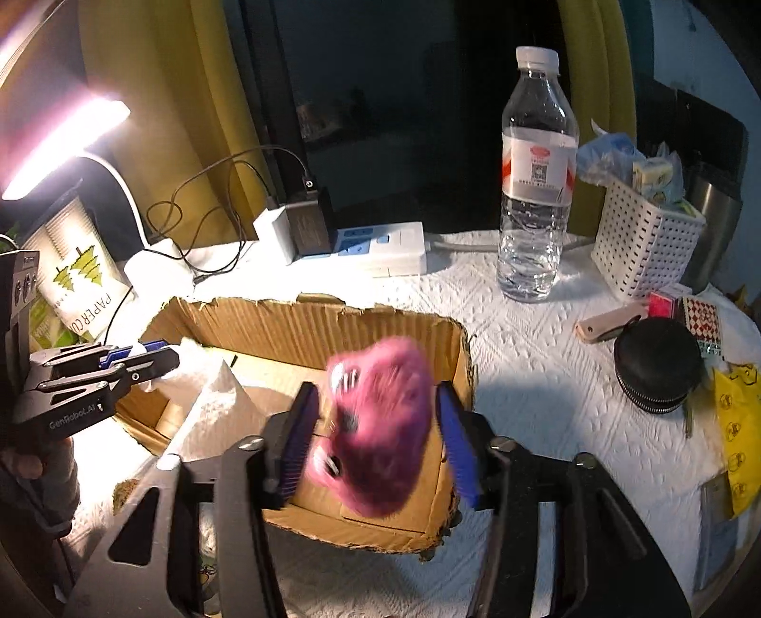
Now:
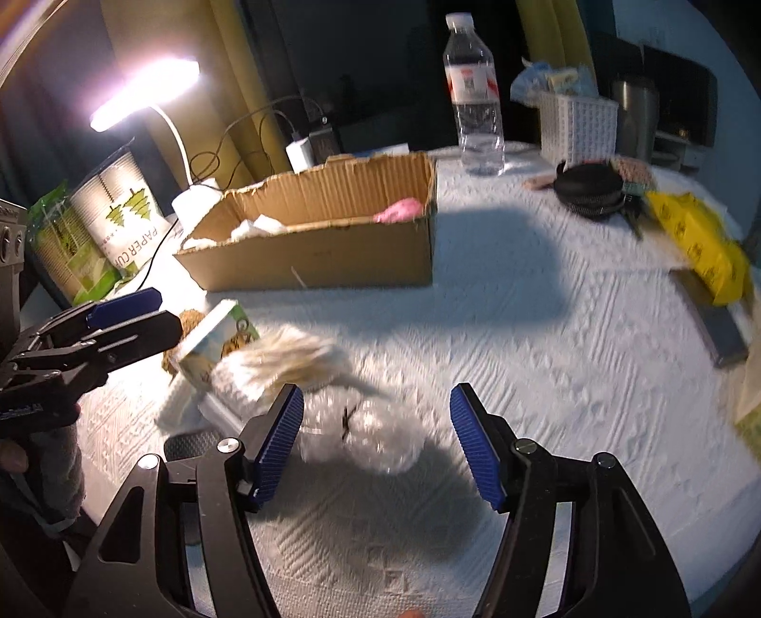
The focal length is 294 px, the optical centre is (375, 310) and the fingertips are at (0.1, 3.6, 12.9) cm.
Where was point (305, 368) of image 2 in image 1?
out of view
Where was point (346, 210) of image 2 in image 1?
[326, 361]
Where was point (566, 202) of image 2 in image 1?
[626, 382]
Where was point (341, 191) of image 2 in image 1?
[318, 338]
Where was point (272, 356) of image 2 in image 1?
out of view
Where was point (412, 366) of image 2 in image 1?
out of view
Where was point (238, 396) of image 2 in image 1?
out of view
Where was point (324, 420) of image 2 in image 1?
out of view
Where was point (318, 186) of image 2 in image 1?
[285, 324]
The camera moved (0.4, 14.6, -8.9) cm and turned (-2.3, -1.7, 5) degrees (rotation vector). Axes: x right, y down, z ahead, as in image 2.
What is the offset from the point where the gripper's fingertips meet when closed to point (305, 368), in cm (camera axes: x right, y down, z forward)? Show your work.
Match in image 1: out of view, so can't triangulate
Depth by eye ≈ 15.7 cm
Right of the camera ≈ -3.9 cm
Down from the camera ≈ 3.2 cm
From the fingertips = (right, down, depth) - fingertips = (-3.9, 3.2, 15.7) - (0.1, 3.6, 12.9) = (-4.0, -0.4, 2.8) cm
Between the fingers? no
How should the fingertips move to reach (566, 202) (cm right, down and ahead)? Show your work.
Match in image 1: (626, 382)
Lens distortion: too large to triangulate
Depth by eye ≈ 24.0 cm
Right of the camera ≈ 19.6 cm
Down from the camera ≈ -11.2 cm
From the fingertips = (right, down, depth) - fingertips = (19.6, -11.2, 24.0) - (0.1, 3.6, 12.9) = (19.5, -14.8, 11.1) cm
Between the fingers? no
